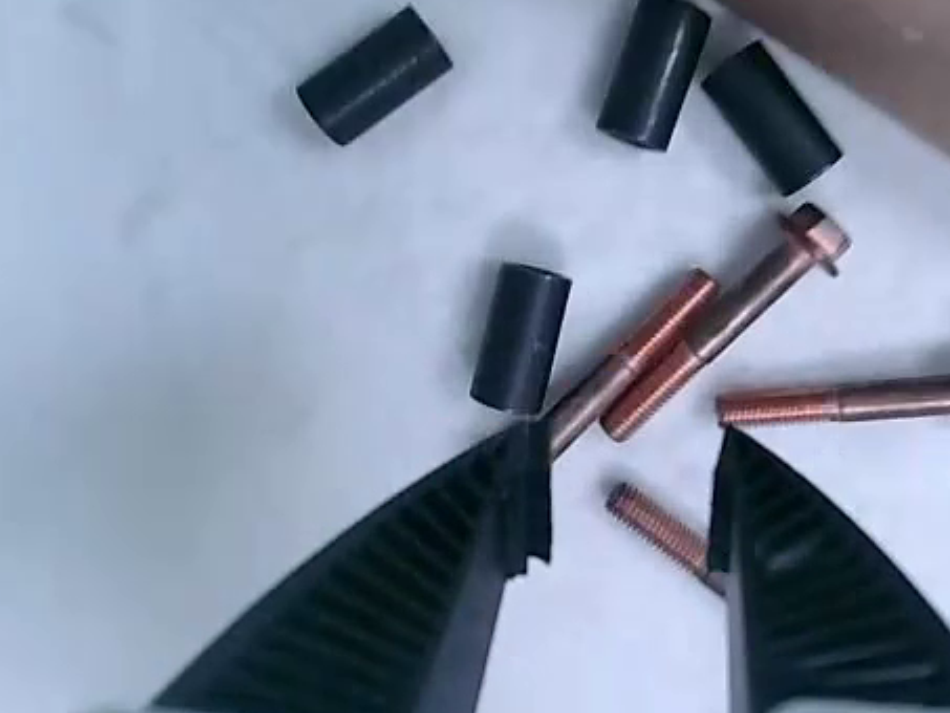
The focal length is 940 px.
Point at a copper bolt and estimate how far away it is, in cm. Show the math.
Location: (812, 238)
Edge pixels: (635, 384), (835, 224)
Span in the image = √((835 - 635)² + (384 - 224)²) = 256 px
True span ≈ 6.0 cm
Distance from the camera = focal length × true span / span in the image = 940 × 6.0 / 256 = 22.0 cm
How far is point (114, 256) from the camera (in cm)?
23.3
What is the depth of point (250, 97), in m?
0.23
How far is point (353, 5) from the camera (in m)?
0.23
